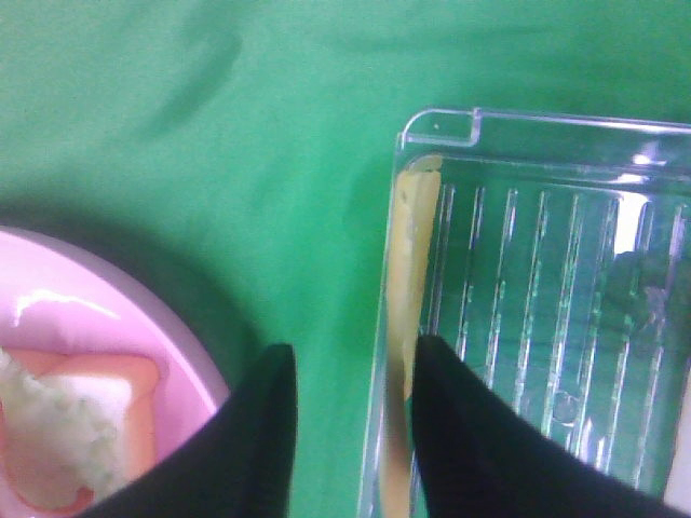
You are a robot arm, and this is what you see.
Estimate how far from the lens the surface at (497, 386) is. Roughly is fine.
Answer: 200 millimeters
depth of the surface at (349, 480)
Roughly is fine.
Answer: 210 millimeters
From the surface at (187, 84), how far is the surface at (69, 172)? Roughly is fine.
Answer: 59 millimeters
